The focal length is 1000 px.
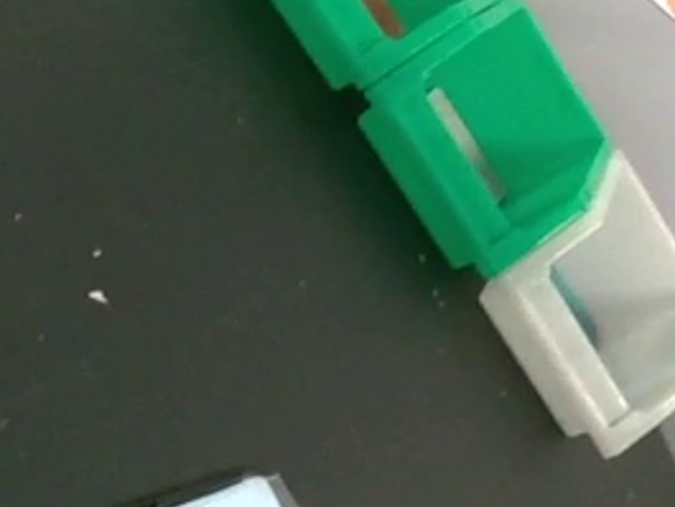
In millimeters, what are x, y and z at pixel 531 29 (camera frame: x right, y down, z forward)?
(123, -142, 648)

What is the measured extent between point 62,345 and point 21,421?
3.3 cm

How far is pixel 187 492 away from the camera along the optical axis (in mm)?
319

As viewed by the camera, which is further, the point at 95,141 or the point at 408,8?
the point at 408,8

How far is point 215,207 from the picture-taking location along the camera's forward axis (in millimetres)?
412

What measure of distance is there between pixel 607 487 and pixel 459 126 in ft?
0.83

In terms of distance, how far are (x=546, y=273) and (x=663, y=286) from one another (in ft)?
0.56

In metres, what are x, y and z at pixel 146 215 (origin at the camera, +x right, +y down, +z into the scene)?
(-0.071, -0.014, 0.374)

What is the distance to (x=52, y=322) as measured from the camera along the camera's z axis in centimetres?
31.2

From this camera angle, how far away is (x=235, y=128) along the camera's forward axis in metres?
0.45

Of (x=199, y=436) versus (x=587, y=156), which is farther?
(x=587, y=156)

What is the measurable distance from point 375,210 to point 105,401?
24.1cm

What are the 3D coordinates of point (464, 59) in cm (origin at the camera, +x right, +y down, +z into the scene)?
(8.3, -12.6, 66.7)

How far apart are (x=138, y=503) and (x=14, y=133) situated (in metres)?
0.13

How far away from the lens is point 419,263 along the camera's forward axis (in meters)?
0.54

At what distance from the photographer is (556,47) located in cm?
85.2

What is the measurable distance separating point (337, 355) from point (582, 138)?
0.30 metres

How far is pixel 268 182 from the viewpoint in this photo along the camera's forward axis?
454 mm

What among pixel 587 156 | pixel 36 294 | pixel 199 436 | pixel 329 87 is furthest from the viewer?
pixel 587 156

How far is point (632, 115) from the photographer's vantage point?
812 mm

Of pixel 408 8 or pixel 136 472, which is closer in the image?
pixel 136 472

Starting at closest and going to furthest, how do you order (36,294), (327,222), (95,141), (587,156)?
(36,294) < (95,141) < (327,222) < (587,156)

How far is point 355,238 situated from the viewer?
49.1 cm
